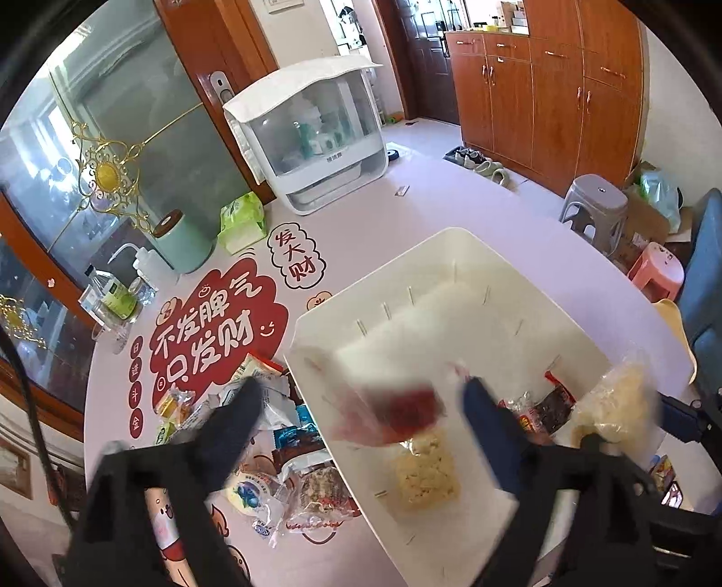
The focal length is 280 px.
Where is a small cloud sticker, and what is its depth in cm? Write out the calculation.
Position in the image: (295, 259)
Edge pixels: (274, 267), (316, 246)
Size in pixels = sqrt((316 - 274)^2 + (267 - 246)^2) = 47 px
Real size ≈ 8.5 cm
Distance = focal length * real size / size in pixels = 280 * 8.5 / 47 = 50.6 cm
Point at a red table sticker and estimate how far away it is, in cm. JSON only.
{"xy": [211, 342], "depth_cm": 42.7}
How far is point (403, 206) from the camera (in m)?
0.492
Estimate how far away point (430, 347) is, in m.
0.319
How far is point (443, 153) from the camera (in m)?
1.973
